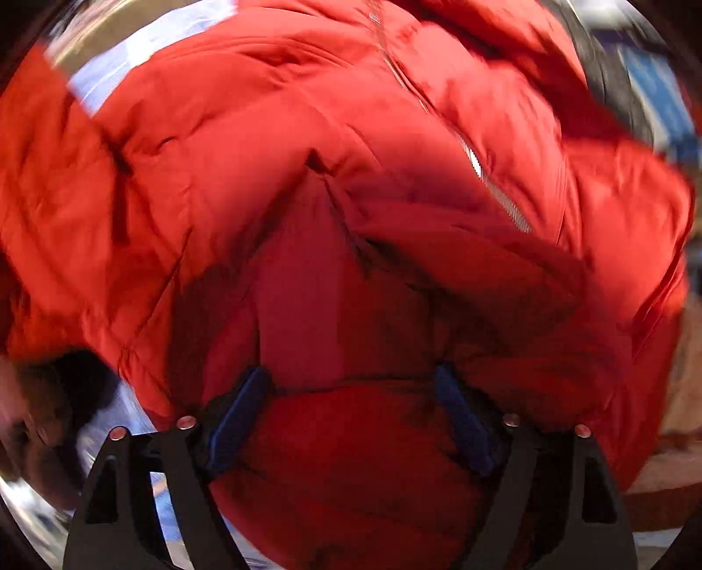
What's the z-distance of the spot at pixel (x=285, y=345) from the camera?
It's roughly 4.8 inches from the lens.
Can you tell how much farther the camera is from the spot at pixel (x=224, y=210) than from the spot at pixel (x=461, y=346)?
By about 1.1 inches.
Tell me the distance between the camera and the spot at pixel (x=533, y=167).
Close to 7.3 inches.
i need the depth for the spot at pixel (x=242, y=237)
It's about 5.9 inches away.
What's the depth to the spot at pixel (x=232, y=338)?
Looks like 5.1 inches.
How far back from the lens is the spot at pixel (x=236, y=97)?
It's 6.3 inches away.
